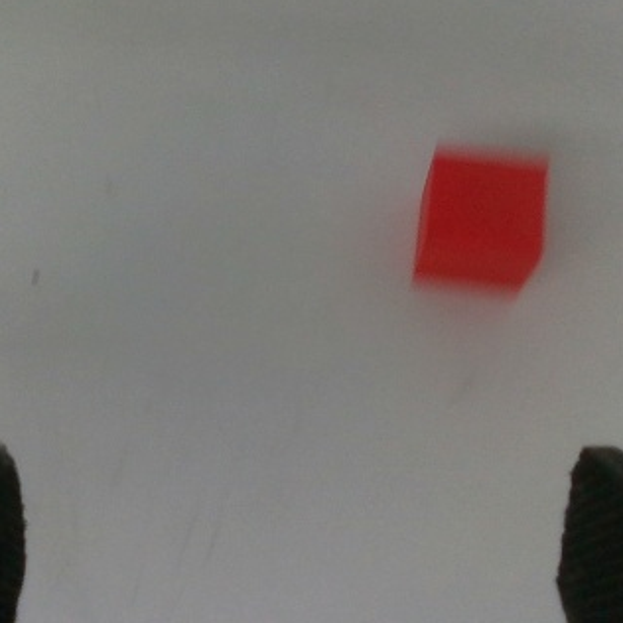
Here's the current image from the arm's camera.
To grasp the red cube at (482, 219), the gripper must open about 53 mm.
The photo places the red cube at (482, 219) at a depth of 378 mm.
